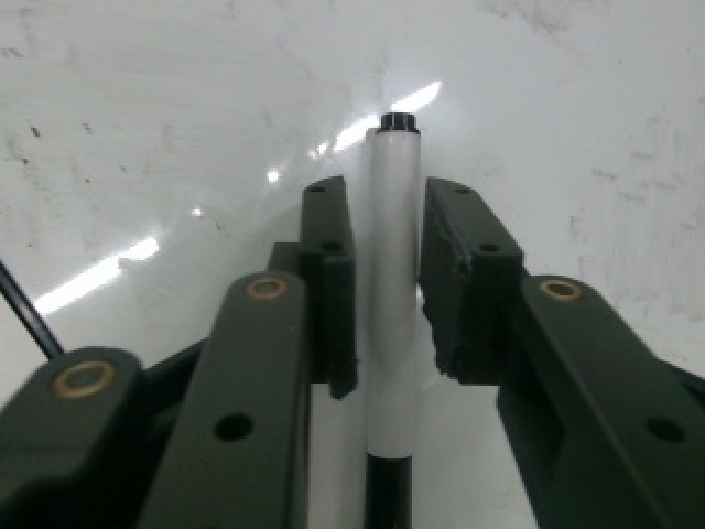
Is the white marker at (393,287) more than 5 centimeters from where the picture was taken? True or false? true
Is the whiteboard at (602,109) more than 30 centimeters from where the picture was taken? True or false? false
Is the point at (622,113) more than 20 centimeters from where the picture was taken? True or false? false
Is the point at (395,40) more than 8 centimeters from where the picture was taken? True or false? true
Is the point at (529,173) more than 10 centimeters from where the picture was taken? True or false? true
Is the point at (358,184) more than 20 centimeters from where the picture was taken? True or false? false
